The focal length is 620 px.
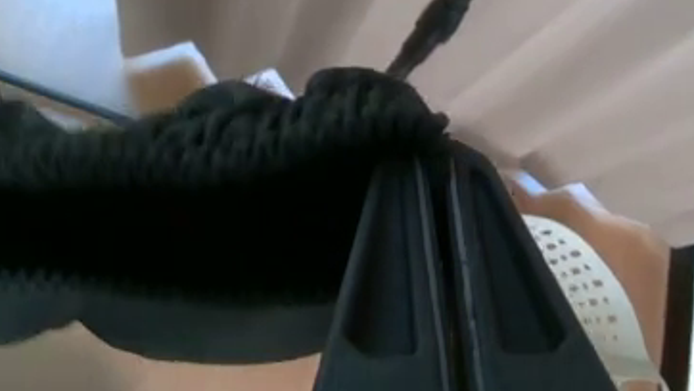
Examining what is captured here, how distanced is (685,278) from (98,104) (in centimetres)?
137.3

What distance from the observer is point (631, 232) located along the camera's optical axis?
4.930ft

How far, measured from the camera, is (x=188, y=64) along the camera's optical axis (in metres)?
1.316

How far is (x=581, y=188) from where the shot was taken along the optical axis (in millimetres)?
1373

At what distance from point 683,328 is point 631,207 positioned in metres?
0.313

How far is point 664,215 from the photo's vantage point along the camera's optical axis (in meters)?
1.397

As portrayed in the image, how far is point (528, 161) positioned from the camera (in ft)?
4.310

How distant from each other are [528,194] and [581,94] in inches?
19.00

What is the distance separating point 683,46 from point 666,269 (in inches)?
34.15

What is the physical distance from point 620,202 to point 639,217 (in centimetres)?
10.0

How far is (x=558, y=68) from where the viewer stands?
3.262 feet

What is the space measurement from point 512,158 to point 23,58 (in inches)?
38.93

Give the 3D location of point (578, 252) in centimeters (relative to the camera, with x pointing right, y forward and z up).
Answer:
(43.7, 114.1, -10.5)

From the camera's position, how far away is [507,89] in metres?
1.081

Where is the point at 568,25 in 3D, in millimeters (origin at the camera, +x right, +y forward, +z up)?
(314, 852, 239)

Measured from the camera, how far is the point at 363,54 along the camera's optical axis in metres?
1.070

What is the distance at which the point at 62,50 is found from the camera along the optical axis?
49.22 inches

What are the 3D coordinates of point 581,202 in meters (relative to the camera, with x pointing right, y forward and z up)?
(0.564, 1.449, -0.015)
